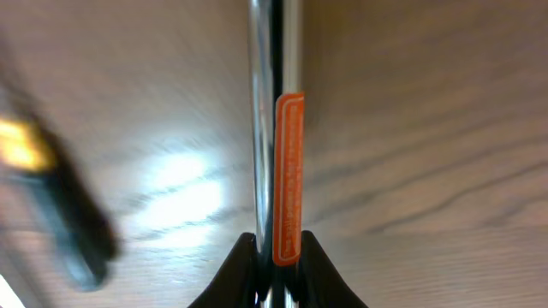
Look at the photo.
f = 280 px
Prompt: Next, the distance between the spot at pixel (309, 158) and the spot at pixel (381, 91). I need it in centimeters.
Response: 4.6 centimetres.

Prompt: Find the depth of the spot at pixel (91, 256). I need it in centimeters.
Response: 14.6 centimetres.

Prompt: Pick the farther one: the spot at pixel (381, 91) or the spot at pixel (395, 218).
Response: The spot at pixel (395, 218).

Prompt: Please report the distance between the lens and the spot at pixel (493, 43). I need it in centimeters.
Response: 11.8 centimetres.

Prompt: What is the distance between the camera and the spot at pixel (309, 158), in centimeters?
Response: 14.0 centimetres.

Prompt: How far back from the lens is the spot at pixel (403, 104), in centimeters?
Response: 12.9 centimetres.

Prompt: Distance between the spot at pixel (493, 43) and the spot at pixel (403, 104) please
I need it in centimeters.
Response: 4.3 centimetres.

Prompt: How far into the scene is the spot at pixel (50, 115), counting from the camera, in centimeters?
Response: 13.1 centimetres.

